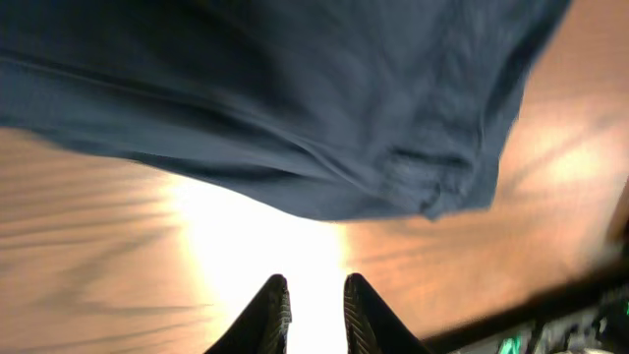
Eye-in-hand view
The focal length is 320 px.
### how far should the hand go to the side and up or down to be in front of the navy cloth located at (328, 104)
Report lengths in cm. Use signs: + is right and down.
(0.7, -3.1)

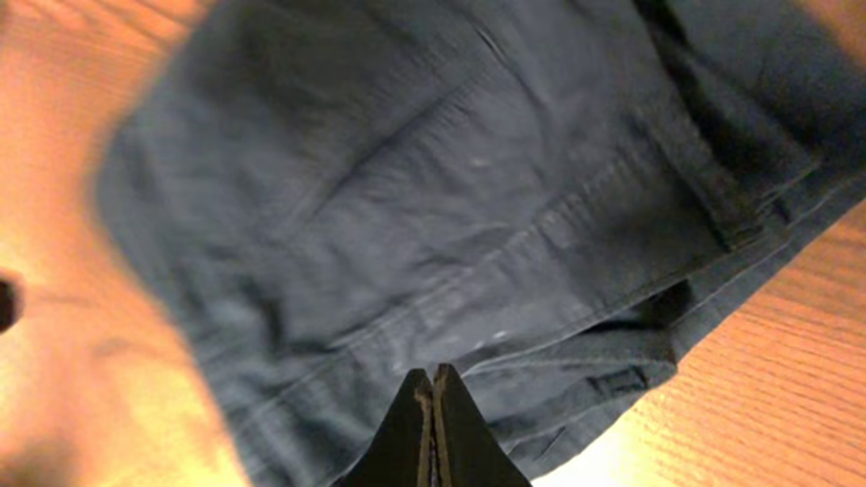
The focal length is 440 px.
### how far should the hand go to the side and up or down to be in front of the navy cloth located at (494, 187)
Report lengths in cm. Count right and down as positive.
(2.6, -1.7)

